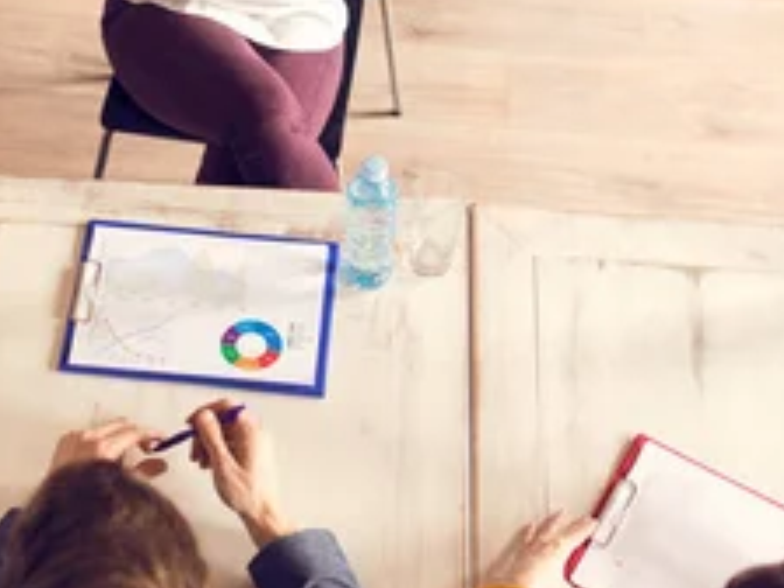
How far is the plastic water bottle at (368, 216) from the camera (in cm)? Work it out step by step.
Opposite edges: (371, 158), (365, 291)
Actual size ≈ 17.8 cm
Size in pixels = sqrt((371 - 365)^2 + (291 - 158)^2) = 133 px
Focal length ≈ 1700 px
Distance from the camera = focal length * actual size / size in pixels = 1700 * 17.8 / 133 = 227.5 cm
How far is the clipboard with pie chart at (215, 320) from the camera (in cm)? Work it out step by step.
Opposite edges: (71, 296), (332, 324)
Actual size ≈ 35.1 cm
Size in pixels = sqrt((332 - 71)^2 + (324 - 296)^2) = 262 px
Distance from the camera = focal length * actual size / size in pixels = 1700 * 35.1 / 262 = 227.7 cm
